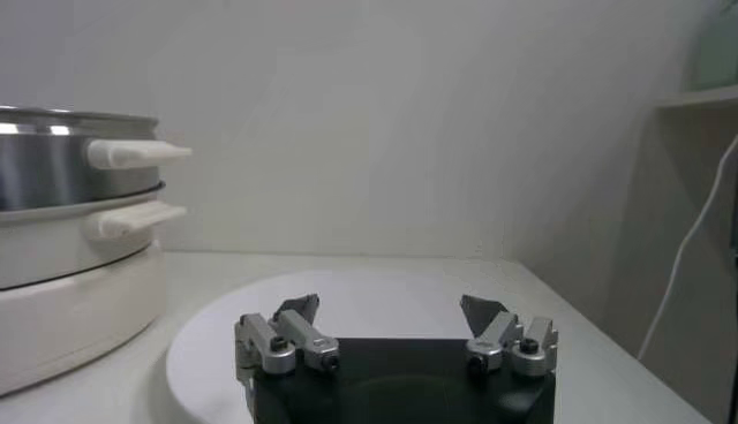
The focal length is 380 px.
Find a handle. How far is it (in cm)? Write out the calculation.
Position in the image: (111, 153)
Opposite edges: (88, 154), (190, 154)
Apparent size = 190 − 88 = 102 px
Real size ≈ 8.8 cm
Distance from the camera = focal length × real size ÷ apparent size = 380 × 8.8 ÷ 102 = 32.8 cm
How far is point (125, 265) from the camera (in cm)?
36.0
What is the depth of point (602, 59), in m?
0.61
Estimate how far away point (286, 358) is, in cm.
14.0
